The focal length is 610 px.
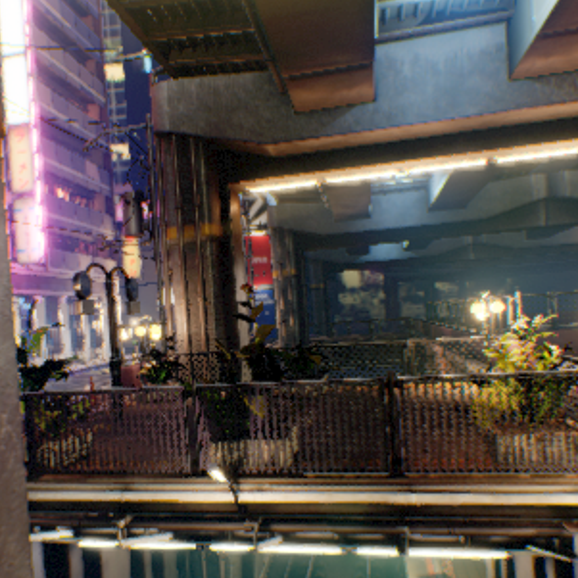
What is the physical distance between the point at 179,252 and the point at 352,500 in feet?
38.9

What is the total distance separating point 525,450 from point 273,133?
12.4 m

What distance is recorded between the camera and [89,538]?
394 inches

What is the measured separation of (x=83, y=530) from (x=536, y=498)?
7.24 meters

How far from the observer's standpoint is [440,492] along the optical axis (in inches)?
295

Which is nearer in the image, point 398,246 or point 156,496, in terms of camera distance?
point 156,496

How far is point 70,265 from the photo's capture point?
117ft

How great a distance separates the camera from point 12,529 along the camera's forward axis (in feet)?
20.2

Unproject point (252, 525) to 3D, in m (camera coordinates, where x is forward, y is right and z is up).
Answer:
(7.59, -0.49, -3.01)

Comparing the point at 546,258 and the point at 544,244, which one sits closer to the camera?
the point at 544,244

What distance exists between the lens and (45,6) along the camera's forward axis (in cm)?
3557

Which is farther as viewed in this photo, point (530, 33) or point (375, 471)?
point (530, 33)

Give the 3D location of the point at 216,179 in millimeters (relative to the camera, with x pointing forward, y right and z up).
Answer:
(18871, -2336, 3268)

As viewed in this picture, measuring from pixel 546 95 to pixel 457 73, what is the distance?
219 cm

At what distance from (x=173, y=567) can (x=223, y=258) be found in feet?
30.3

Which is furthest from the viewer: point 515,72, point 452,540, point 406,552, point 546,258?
point 546,258

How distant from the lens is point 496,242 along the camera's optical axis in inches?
2509

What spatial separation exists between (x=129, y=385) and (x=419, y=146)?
427 inches

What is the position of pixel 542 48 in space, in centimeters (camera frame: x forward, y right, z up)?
(1524, 555, 532)

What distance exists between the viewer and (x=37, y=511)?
8.25 metres

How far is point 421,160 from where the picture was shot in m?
18.5

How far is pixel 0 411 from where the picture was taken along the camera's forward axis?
20.2ft

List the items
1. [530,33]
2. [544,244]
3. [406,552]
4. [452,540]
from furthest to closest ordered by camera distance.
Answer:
1. [544,244]
2. [530,33]
3. [452,540]
4. [406,552]
